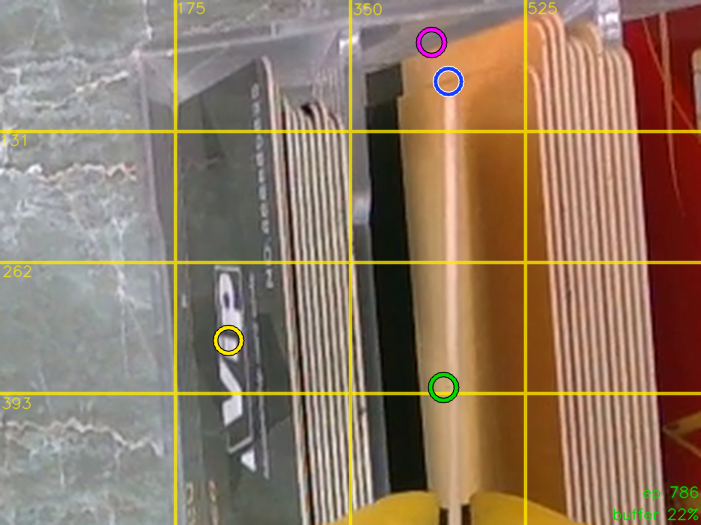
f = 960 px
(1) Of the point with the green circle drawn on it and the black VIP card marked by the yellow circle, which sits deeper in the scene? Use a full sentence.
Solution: Of the point with the green circle drawn on it and the black VIP card marked by the yellow circle, the more remote from the camera is the black VIP card marked by the yellow circle.
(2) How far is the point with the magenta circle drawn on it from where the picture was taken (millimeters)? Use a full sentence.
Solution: Relative to the camera, the point with the magenta circle drawn on it sits at a depth of 123 mm.
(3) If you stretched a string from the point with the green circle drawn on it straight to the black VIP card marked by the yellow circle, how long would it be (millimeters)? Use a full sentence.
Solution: The estimated distance from the black VIP card marked by the yellow circle to the point with the green circle drawn on it is 40 mm.
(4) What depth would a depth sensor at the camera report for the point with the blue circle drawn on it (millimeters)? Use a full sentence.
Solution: The point with the blue circle drawn on it is at a depth of 117 mm.
